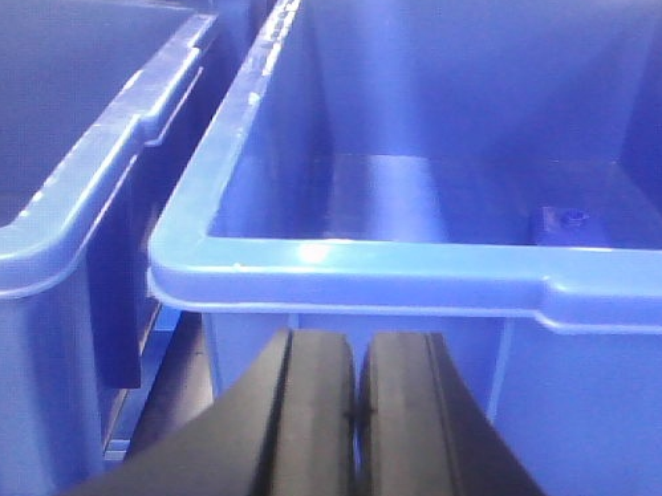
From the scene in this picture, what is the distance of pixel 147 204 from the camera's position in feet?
1.107

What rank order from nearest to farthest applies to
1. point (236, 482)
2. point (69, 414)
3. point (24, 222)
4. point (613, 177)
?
point (236, 482) → point (24, 222) → point (69, 414) → point (613, 177)

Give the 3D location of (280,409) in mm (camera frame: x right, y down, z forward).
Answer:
(-7, 24, 97)

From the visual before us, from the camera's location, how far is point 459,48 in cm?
60.5

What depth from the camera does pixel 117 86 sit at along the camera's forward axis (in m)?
0.505

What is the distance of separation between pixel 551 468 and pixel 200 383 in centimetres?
18.9

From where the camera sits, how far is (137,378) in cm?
33.3

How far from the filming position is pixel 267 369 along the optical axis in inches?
4.15

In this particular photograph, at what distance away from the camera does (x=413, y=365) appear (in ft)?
0.355

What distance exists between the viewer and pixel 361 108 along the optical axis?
2.089 ft

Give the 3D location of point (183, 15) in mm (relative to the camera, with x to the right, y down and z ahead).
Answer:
(-108, -171, 479)

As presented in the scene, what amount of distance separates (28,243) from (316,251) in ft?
0.291

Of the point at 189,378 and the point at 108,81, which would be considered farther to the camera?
the point at 108,81

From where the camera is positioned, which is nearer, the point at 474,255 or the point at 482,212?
the point at 474,255

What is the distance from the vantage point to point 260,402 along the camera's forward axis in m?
0.094

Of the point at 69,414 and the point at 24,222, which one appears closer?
the point at 24,222

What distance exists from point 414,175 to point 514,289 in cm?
44.0

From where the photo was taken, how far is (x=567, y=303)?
190 mm

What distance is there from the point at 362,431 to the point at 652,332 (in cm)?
13.2

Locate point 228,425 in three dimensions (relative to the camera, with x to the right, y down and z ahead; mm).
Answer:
(-13, 23, 88)

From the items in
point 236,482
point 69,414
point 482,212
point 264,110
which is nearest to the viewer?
point 236,482

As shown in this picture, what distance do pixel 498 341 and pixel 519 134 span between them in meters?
0.473

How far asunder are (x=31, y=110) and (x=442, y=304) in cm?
43.9
